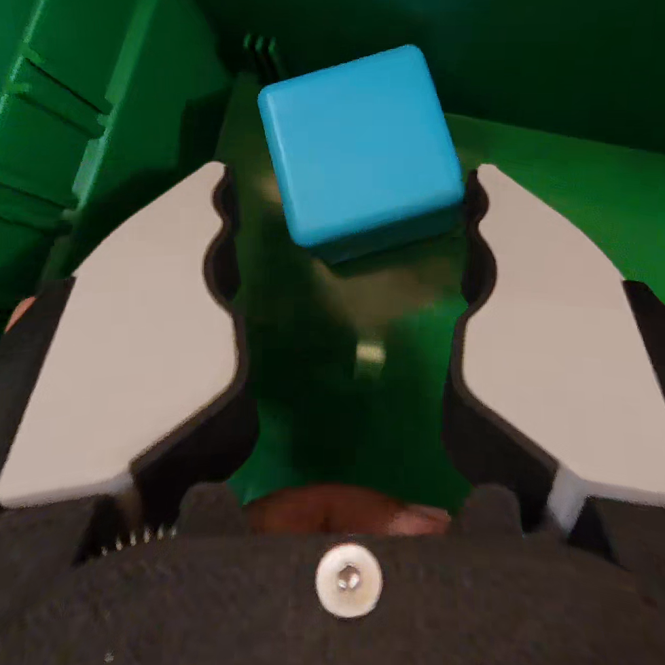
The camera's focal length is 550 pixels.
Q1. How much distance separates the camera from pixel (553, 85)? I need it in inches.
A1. 5.0 in.

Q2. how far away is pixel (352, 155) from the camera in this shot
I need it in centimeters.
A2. 11.9 cm.

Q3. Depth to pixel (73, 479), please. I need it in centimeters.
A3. 6.9 cm.

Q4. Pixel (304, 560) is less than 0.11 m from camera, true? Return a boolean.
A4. True

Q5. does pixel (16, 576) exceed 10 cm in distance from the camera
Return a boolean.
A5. False

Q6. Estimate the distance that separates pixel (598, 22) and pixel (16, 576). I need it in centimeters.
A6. 13.0 cm.

